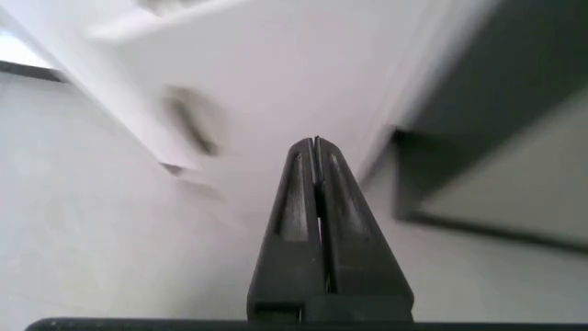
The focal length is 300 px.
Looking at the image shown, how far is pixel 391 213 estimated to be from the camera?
3.045 ft

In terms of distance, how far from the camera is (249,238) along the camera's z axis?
86.5 centimetres

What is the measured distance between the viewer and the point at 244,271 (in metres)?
0.837

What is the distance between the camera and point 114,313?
0.825 meters

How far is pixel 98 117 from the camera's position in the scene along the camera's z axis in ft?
3.305

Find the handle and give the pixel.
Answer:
[195, 119]

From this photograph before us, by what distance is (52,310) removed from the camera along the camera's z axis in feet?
2.763

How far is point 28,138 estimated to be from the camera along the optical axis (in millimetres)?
995
